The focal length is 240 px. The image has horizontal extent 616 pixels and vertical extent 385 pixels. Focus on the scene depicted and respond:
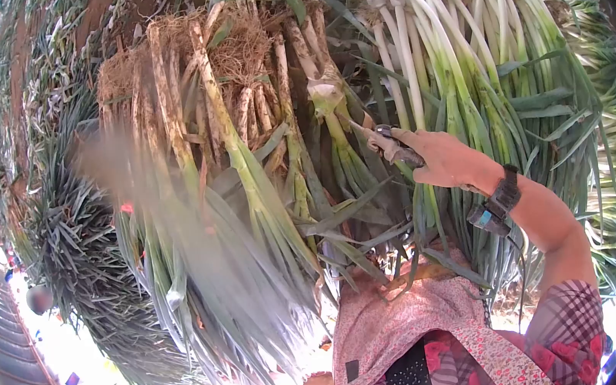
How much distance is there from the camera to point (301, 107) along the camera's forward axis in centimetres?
54.7

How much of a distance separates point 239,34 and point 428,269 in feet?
2.279

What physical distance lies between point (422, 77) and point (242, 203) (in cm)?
48.1

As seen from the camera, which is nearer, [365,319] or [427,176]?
[427,176]

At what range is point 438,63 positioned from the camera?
39.5 centimetres

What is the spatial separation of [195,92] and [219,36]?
0.124 m

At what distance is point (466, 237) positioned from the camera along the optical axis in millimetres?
445

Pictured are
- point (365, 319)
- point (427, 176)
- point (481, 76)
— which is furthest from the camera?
point (365, 319)

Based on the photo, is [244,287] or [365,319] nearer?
[244,287]

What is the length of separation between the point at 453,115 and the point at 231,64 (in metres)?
0.440

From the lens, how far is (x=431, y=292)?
0.480 metres

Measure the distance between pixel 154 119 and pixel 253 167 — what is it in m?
0.224

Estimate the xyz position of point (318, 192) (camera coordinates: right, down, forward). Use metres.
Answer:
(0.022, 0.000, 0.496)

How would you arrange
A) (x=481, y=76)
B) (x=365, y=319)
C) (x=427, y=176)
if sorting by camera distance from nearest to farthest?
(x=427, y=176) → (x=481, y=76) → (x=365, y=319)

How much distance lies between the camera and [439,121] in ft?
1.419

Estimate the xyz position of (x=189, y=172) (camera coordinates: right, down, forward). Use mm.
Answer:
(-203, -35, 369)

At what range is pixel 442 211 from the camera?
469 millimetres

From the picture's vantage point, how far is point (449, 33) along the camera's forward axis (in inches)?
14.33

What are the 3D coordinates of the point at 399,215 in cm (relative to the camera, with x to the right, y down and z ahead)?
(23.7, 6.1, 58.0)

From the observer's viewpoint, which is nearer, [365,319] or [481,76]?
[481,76]

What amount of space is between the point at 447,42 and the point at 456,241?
0.462 meters

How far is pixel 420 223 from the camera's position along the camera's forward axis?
1.559 ft

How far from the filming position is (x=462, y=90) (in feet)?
1.177
